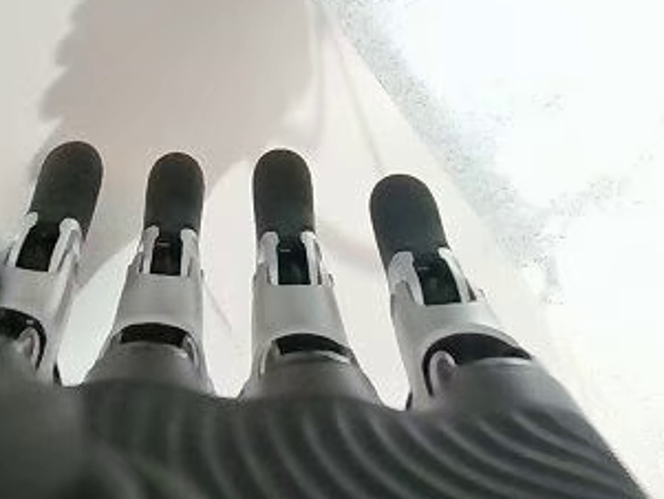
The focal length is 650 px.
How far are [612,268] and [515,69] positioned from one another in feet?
0.538

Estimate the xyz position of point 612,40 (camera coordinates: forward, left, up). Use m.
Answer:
(0.487, -0.184, 0.143)

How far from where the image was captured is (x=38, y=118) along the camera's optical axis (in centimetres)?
14.2

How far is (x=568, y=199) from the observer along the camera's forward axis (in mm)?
530

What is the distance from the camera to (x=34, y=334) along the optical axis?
0.290 feet

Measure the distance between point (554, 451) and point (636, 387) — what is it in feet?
1.783

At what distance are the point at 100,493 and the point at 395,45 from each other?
482mm

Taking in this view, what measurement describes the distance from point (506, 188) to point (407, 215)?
419 mm

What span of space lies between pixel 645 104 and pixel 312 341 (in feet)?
1.529

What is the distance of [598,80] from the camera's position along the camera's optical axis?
0.497 meters

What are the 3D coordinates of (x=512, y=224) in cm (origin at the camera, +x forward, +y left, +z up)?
(54.2, -13.1, 2.1)

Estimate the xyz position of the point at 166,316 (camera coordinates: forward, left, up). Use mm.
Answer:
(98, 25, -10)

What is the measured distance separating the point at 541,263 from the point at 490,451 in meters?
0.494

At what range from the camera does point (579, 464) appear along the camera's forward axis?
0.080 meters

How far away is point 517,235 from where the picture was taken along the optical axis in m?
0.545

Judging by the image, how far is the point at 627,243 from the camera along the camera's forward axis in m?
0.537

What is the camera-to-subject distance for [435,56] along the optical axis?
500 mm

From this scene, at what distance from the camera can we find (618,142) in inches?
20.12
